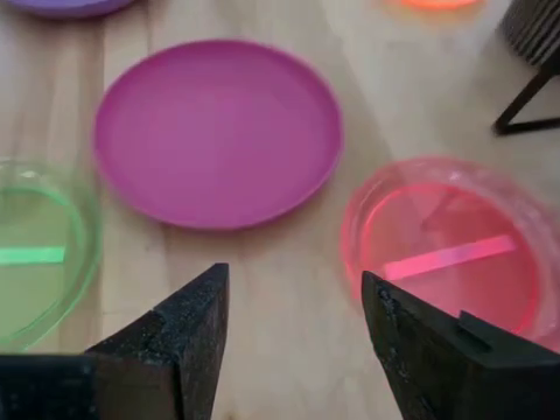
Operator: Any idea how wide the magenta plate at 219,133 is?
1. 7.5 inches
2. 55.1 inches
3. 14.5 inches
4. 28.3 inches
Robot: 1.
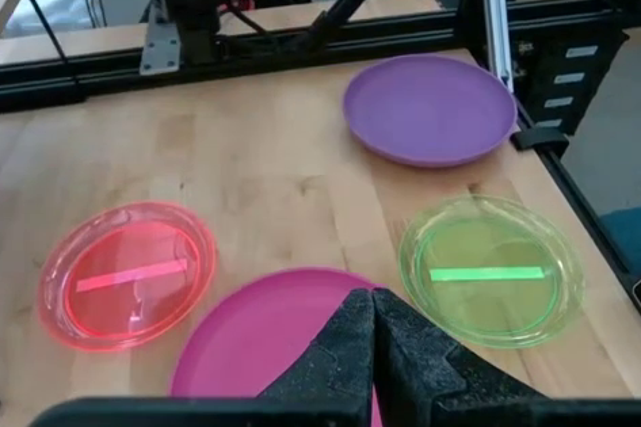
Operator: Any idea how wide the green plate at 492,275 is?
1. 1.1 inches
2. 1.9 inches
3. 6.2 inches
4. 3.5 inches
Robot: 3.
